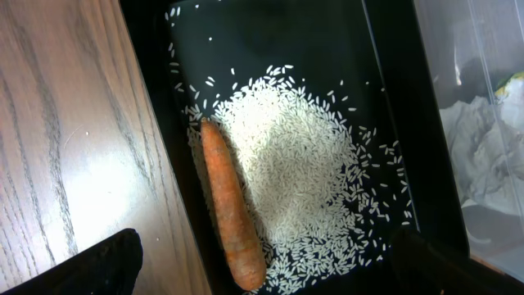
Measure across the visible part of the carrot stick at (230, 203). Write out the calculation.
Actual size ≈ 2.1 cm
Opposite edges: (215, 207), (243, 200)
Apparent size = √((243 - 215)² + (207 - 200)²) = 29 px
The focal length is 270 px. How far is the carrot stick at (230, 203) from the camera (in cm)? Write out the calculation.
Distance = focal length × actual size / apparent size = 270 × 2.1 / 29 = 19.6 cm
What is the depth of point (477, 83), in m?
0.231
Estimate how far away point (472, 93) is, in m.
0.230
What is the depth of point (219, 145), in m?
0.191
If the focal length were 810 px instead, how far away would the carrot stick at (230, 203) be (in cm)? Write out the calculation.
Distance = focal length × actual size / apparent size = 810 × 2.1 / 29 = 58.7 cm
